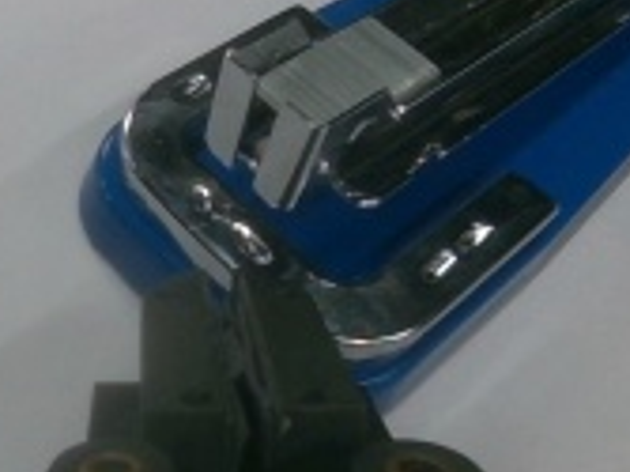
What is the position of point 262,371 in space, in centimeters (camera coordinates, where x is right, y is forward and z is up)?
(-0.5, 7.7, -1.3)

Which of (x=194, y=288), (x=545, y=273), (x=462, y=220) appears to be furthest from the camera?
(x=545, y=273)

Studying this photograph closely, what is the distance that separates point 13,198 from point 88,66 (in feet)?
0.10

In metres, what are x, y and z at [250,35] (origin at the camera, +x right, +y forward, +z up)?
(-0.008, 0.099, 0.024)

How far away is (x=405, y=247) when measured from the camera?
11.7 centimetres

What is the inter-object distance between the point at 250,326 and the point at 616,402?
0.231 feet

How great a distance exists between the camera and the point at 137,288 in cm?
11.8

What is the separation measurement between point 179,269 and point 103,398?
3.4 centimetres

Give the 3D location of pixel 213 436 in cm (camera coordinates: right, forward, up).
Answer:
(-0.9, 7.2, -1.8)

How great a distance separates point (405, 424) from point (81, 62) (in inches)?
3.22

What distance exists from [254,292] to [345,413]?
21mm

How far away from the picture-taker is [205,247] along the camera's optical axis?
10.8 centimetres

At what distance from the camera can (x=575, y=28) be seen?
13.9cm

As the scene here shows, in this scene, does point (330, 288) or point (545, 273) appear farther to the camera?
point (545, 273)

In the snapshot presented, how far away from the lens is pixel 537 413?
126 millimetres

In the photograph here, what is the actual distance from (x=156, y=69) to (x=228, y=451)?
0.09m

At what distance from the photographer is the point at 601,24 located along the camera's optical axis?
144 mm

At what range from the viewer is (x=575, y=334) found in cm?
13.6

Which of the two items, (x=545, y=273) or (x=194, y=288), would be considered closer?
(x=194, y=288)

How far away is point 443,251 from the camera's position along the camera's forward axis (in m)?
0.12

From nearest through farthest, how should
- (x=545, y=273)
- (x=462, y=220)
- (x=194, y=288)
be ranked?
(x=194, y=288), (x=462, y=220), (x=545, y=273)

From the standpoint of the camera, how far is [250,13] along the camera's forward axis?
0.527ft
